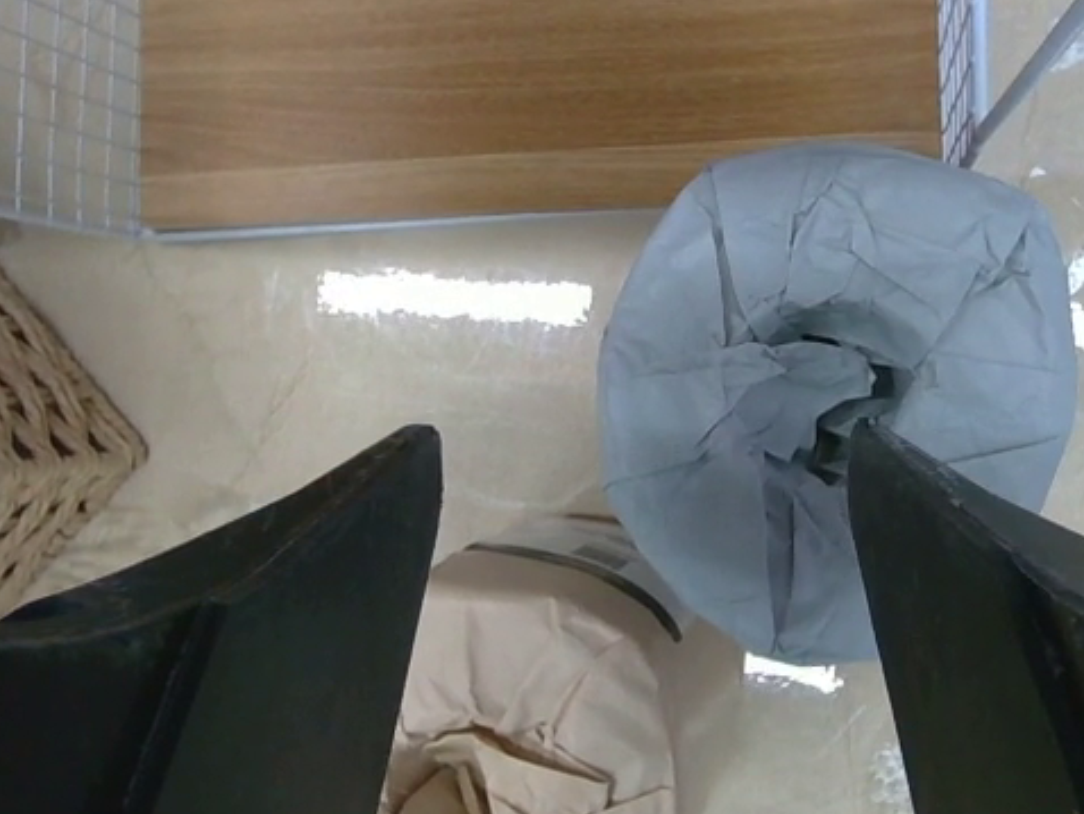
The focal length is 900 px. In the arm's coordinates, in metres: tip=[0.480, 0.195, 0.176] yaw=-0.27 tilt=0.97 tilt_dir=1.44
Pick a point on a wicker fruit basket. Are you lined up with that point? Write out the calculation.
Wicker fruit basket: at (19, 447)
Where the gripper would land if lowered straight down: (678, 436)
Offset right in the image ≈ -0.240 m
Offset up in the image ≈ -0.007 m
Image right, in the arm's axes = (cos(yaw), sin(yaw)) = (cos(-0.27), sin(-0.27)) = (0.964, -0.267)
Image up, in the arm's axes = (-sin(yaw), cos(yaw)) = (0.267, 0.964)
Move = offset right × image right + offset up × image up = -0.240 × (0.964, -0.267) + (-0.007) × (0.267, 0.964) = (-0.233, 0.057) m
Target = tip + move = (0.480, 0.195) + (-0.233, 0.057) = (0.247, 0.252) m
Length of the move = √((-0.233)² + 0.057²) = 0.240 m
Lined up (within 0.02 m)? 0.240 ≥ 0.02, so no
